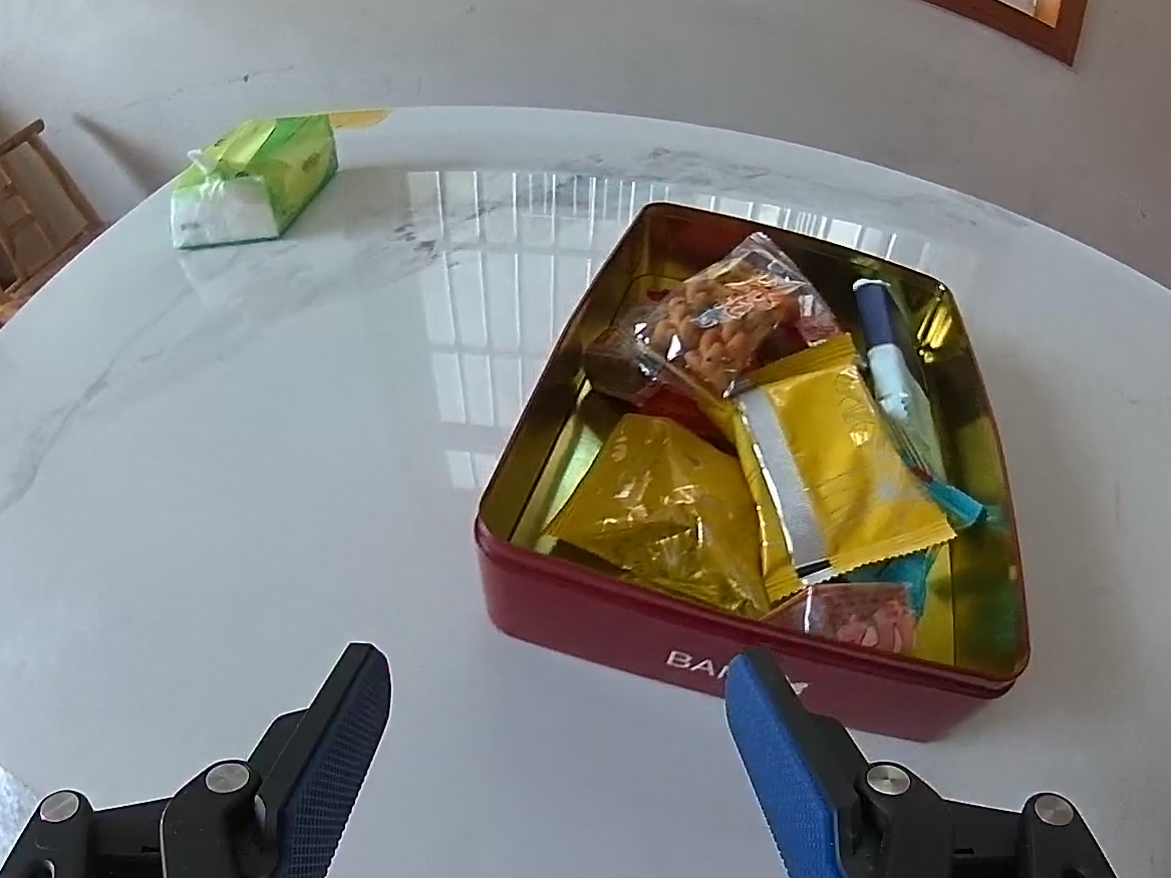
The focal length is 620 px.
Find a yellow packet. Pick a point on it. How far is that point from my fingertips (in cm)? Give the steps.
Where the fingertips would meet: pixel (553, 653), depth ≈ 13.1 cm
Yellow packet: pixel (660, 507), depth ≈ 20.8 cm
Forward = object depth - fingertip depth = 20.8 - 13.1 = 7.7 cm
Right of the fingertips ≈ 3.6 cm
Down from the fingertips ≈ -3.0 cm
Total distance = √(forward² + right² + down²) = √(7.7² + 3.6² + (-3.0)²) = 9.0 cm
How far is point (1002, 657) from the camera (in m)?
0.151
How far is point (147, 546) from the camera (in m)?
0.220
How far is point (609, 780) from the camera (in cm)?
17.3
